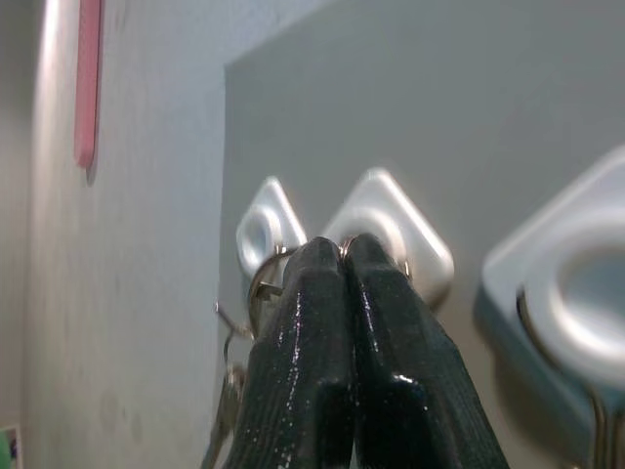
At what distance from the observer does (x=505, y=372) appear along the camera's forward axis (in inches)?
3.58

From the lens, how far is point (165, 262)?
309mm

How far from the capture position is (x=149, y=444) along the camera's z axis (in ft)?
1.069

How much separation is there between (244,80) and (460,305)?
0.161 meters

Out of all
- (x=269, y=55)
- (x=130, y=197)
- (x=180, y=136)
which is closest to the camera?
(x=269, y=55)

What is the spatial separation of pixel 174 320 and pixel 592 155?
0.274 meters

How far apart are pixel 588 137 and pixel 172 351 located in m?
0.285

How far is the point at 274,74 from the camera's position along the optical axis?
7.10 inches

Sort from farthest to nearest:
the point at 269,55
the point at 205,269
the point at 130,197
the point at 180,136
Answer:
the point at 130,197
the point at 180,136
the point at 205,269
the point at 269,55

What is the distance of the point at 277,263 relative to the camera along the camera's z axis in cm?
16.5

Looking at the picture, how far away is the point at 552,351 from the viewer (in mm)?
81

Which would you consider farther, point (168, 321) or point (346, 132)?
point (168, 321)

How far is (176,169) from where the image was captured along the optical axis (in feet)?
0.961

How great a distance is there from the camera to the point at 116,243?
1.444ft

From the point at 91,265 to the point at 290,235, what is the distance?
0.500 meters

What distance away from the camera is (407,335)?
6.4 centimetres

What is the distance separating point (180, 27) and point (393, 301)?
0.287 meters

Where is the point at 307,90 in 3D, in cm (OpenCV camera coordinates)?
(-0.3, -5.6, 15.8)

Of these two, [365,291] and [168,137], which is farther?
[168,137]

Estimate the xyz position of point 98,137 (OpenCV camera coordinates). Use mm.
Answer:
(-280, -120, 509)

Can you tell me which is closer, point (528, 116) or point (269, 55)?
point (528, 116)

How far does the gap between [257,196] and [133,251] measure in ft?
0.863

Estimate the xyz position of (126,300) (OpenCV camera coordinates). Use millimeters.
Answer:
(-194, 73, 407)
